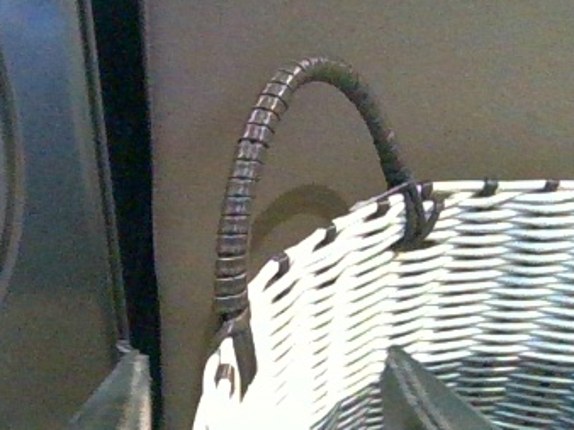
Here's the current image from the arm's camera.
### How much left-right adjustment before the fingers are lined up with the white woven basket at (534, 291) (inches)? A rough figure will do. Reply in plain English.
Seen from the wrist camera, the white woven basket at (534, 291) is offset from the fingertips by 7 inches to the right.

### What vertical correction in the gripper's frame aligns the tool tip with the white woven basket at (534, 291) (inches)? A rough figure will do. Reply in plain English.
The up/down move of the end effector in its own frame that lines it up with the white woven basket at (534, 291) is 6 inches down.

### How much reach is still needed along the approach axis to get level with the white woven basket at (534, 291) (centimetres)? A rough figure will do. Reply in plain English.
The axial distance from the jaws to the white woven basket at (534, 291) is 24 centimetres.

